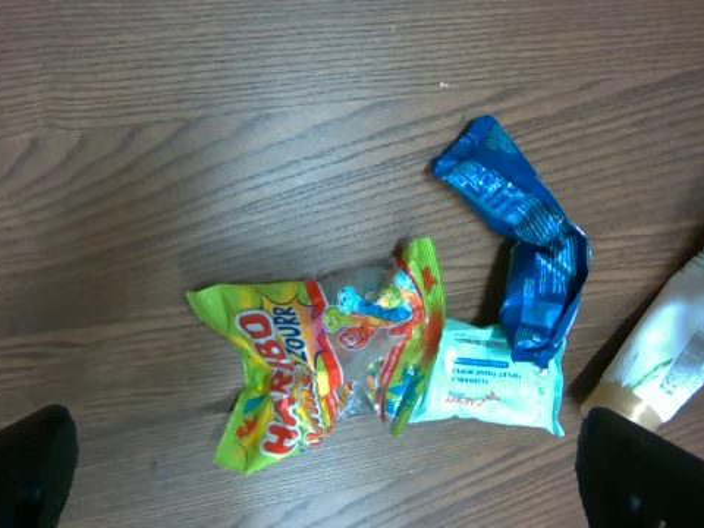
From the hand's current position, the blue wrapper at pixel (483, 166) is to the right.
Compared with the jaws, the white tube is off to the right.
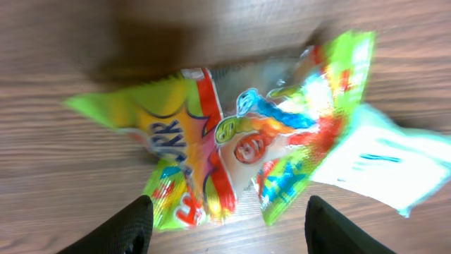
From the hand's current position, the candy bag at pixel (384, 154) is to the right.
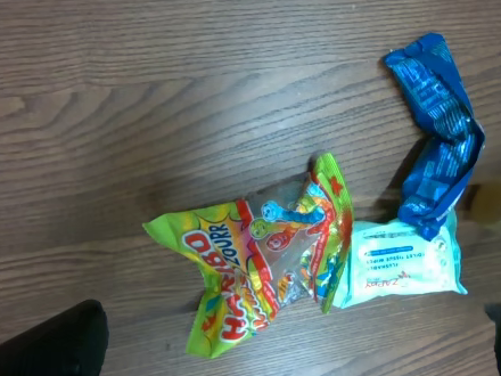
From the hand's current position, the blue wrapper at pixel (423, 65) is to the right.
